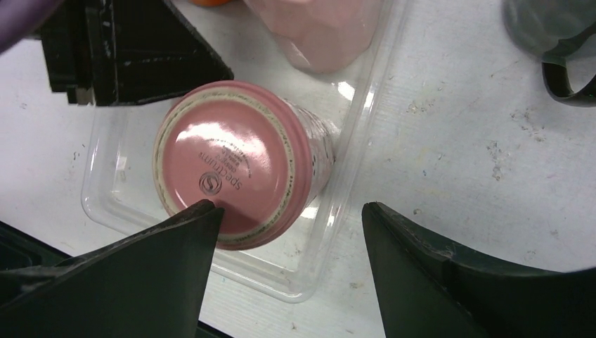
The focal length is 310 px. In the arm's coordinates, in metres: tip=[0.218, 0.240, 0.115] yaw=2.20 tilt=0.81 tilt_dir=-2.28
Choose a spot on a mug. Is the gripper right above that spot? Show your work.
Mug: pixel (549, 24)
Where the gripper would land: (289, 206)
Gap right in the picture ~ 0.137 m
Gap up in the picture ~ 0.098 m
Picture right, in the arm's axes = (cos(yaw), sin(yaw)) = (cos(2.20), sin(2.20)) = (-0.589, 0.808)
Picture up, in the arm's axes = (-sin(yaw), cos(yaw)) = (-0.808, -0.589)
Move = gap right * picture right + gap up * picture up = 0.137 * (-0.589, 0.808) + 0.098 * (-0.808, -0.589) = (-0.160, 0.053) m
Target = tip + move = (0.218, 0.240) + (-0.160, 0.053) = (0.058, 0.293) m
Distance to move = sqrt((-0.160)**2 + 0.053**2) = 0.169 m
Lined up (within 0.02 m)? 0.169 >= 0.02, so no
